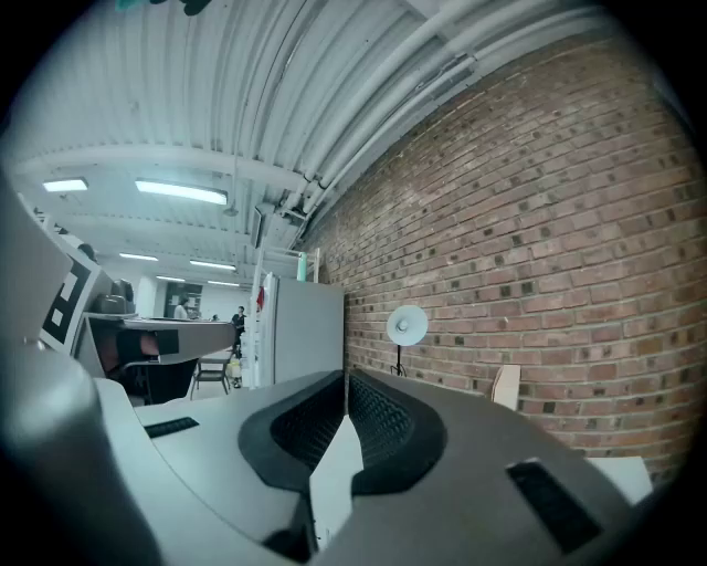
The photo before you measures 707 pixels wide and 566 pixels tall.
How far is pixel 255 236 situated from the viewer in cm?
240.5

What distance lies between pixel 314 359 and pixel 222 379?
1756mm

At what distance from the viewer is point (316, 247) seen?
2023mm

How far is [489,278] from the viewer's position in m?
0.541

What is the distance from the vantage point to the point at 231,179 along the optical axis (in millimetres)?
1513

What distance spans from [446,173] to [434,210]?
0.221 meters

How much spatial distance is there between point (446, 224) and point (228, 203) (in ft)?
7.204

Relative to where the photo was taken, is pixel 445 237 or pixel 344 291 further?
pixel 344 291

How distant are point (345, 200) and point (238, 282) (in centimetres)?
343.9

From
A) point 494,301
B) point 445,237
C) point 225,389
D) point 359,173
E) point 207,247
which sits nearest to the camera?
point 494,301

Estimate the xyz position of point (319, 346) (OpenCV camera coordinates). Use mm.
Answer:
(-227, 408, 1062)

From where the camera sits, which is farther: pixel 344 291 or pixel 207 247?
pixel 207 247

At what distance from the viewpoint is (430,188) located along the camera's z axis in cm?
79.3

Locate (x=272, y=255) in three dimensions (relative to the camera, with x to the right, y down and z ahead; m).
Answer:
(-0.793, -0.284, 1.515)

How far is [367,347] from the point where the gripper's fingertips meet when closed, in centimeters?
102.4

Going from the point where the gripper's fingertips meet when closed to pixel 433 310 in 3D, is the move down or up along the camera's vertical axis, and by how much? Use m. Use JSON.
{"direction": "down", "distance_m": 0.062}

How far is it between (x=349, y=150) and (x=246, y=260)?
342.1 centimetres

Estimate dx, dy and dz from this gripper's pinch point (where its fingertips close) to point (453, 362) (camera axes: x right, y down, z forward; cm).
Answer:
(42.8, 27.3, 50.5)

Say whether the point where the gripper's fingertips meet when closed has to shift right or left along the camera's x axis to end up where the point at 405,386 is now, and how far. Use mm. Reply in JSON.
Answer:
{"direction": "right", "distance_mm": 36}

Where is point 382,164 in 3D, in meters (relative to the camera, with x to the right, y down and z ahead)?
(0.228, -0.962, 1.149)

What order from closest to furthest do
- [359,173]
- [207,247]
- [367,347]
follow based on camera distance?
[367,347]
[359,173]
[207,247]

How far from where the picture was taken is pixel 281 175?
4.898 feet

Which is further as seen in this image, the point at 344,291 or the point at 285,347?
the point at 344,291

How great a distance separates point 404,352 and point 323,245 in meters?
1.442

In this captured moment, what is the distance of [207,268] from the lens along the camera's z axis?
3.238 metres

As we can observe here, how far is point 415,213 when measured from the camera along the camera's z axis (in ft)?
2.838

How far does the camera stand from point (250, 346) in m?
1.014
